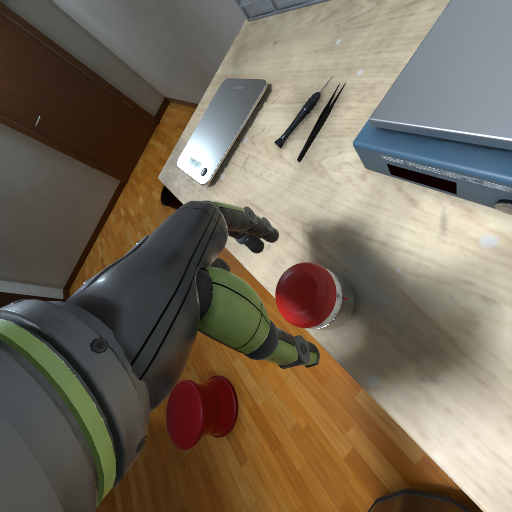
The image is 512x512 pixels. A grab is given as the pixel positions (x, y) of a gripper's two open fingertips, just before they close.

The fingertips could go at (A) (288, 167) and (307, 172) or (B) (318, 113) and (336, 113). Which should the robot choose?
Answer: B

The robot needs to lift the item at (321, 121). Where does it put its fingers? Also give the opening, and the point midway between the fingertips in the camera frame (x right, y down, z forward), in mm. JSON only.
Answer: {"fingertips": [[312, 123], [329, 124]], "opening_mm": 29, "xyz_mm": [91, -185, 337]}

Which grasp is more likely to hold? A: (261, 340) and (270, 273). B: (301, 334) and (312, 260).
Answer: B

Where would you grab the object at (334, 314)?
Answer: [[302, 338], [327, 258]]

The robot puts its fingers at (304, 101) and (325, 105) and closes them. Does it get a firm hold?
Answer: Yes

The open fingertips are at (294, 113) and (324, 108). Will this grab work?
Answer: Yes

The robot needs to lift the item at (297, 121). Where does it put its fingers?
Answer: [[295, 114], [310, 123]]

